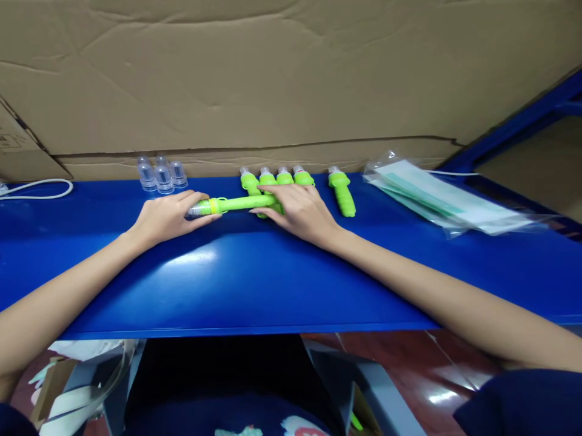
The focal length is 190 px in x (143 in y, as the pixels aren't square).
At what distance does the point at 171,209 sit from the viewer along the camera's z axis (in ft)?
0.709

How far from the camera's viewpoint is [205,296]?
233mm

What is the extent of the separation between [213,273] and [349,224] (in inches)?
11.97

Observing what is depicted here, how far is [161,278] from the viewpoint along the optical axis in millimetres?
224

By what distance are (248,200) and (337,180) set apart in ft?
0.792

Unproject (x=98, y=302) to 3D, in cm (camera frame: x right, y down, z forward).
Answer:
(-22.4, 14.3, 16.5)

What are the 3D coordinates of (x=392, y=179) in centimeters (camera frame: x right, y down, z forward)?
(18.9, -10.6, 53.5)

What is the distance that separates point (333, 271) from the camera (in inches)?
12.33

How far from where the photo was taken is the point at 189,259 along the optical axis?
0.261m

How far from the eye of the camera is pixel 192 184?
1.409 feet

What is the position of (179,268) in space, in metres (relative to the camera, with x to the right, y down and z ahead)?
(-0.150, 0.099, 0.243)

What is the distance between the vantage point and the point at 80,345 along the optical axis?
1.537ft

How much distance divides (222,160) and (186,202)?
22.8cm

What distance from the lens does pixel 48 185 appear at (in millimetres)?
247

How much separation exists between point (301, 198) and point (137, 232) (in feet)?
0.765

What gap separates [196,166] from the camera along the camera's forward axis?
40.0 cm
